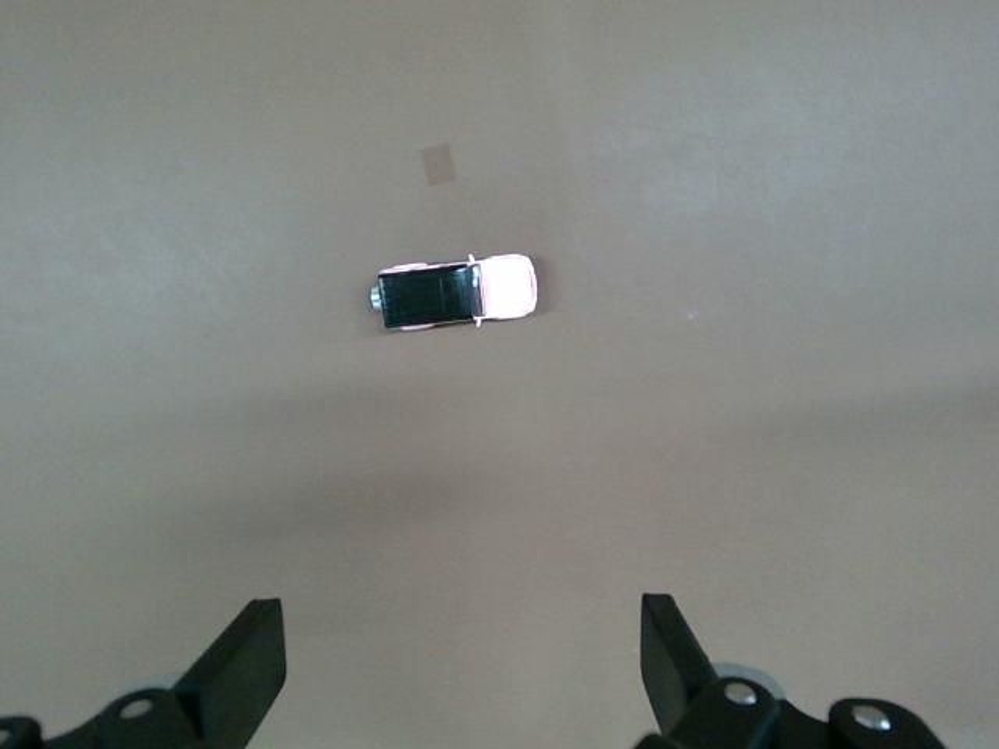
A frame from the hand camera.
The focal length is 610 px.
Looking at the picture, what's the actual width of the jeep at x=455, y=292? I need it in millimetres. 48 millimetres, roughly.
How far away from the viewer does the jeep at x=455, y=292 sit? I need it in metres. 0.480 metres, roughly.
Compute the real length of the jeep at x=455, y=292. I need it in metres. It's about 0.134 metres long.
